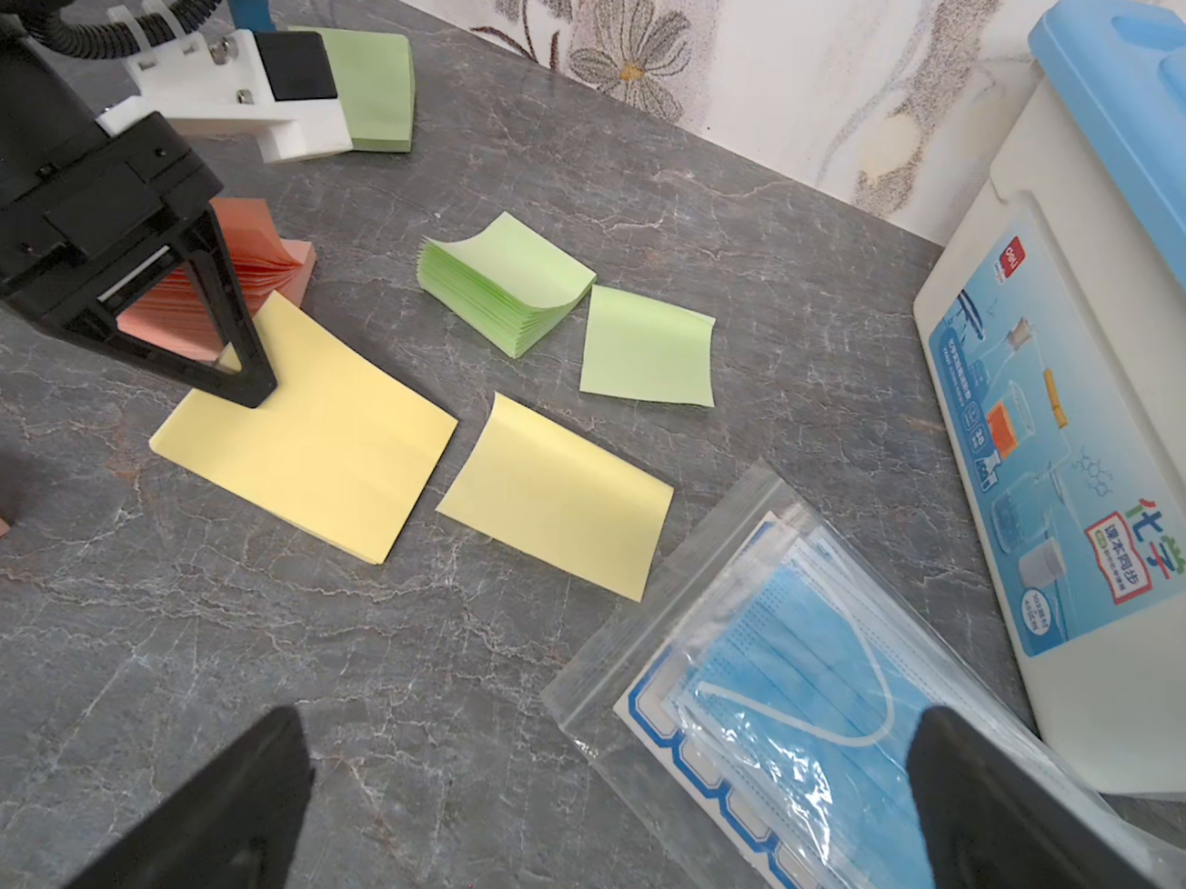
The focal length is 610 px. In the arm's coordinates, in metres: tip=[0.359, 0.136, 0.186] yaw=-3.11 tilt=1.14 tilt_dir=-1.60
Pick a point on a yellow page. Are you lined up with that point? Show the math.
Yellow page: at (308, 441)
Where the gripper would land, going straight down: (541, 845)
Gap right in the image ≈ -0.124 m
Gap up in the image ≈ 0.146 m
Image right, in the arm's axes = (cos(yaw), sin(yaw)) = (cos(-3.11), sin(-3.11)) = (-1.000, -0.032)
Image up, in the arm's axes = (-sin(yaw), cos(yaw)) = (0.032, -1.000)
Move = gap right × image right + gap up × image up = -0.124 × (-1.000, -0.032) + 0.146 × (0.032, -1.000) = (0.129, -0.142) m
Target = tip + move = (0.359, 0.136) + (0.129, -0.142) = (0.488, -0.006) m
Distance to move = √(0.129² + (-0.142)²) = 0.192 m
Lined up (within 0.02 m)? 0.192 ≥ 0.02, so no
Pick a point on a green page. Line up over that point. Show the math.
Green page: at (648, 345)
Where the gripper would land, going straight down: (541, 845)
Gap right in the image ≈ 0.047 m
Gap up in the image ≈ 0.239 m
Image right, in the arm's axes = (cos(yaw), sin(yaw)) = (cos(-3.11), sin(-3.11)) = (-1.000, -0.032)
Image up, in the arm's axes = (-sin(yaw), cos(yaw)) = (0.032, -1.000)
Move = gap right × image right + gap up × image up = 0.047 × (-1.000, -0.032) + 0.239 × (0.032, -1.000) = (-0.039, -0.241) m
Target = tip + move = (0.359, 0.136) + (-0.039, -0.241) = (0.320, -0.105) m
Distance to move = √((-0.039)² + (-0.241)²) = 0.244 m
Lined up before the move (within 0.02 m)? 0.244 ≥ 0.02, so no
